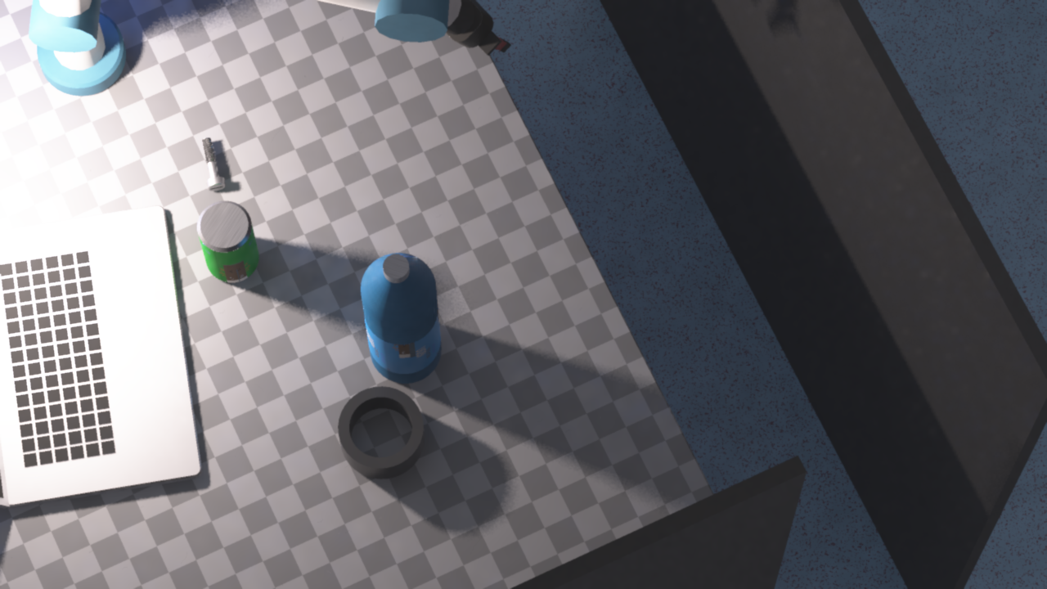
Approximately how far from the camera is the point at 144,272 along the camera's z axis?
420.2cm

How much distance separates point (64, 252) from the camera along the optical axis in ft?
13.817

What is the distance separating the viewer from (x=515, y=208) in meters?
4.241

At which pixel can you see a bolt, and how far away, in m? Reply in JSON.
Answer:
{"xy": [212, 167], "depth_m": 4.241}

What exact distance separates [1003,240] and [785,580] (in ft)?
2.035

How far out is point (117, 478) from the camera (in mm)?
4118

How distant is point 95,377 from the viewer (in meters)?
4.158

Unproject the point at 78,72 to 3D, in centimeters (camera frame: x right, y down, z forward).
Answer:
(-55.7, -27.8, 426.3)

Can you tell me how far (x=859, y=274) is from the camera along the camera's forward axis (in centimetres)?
437.5

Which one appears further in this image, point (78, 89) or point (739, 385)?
point (739, 385)

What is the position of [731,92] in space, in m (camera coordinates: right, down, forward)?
(0.282, -0.275, 4.622)

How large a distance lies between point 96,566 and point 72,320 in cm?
31.0

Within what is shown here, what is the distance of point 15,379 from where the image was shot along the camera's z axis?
4.159 meters

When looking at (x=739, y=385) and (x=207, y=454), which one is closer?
(x=207, y=454)

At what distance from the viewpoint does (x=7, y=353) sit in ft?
13.679

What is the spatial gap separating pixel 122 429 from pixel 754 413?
3.912ft

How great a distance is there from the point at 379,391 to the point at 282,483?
6.42 inches

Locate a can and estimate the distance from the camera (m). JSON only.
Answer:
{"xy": [228, 241], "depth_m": 4.098}

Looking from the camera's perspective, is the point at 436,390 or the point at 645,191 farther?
the point at 645,191
